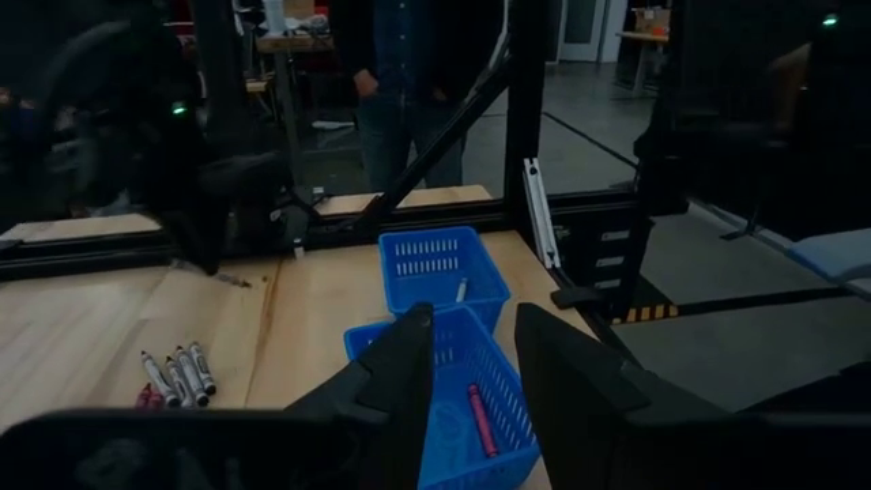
the red crayon seen at (482, 422) left/right of gripper	right
axial distance tip to the red crayon seen at (482, 422)	0.179 meters
side offset from the gripper to the silver-grey crayon seen at (198, 354)	left 0.240 meters
fingers to the silver-grey crayon seen at (198, 354) forward along the tool axis	0.260 meters
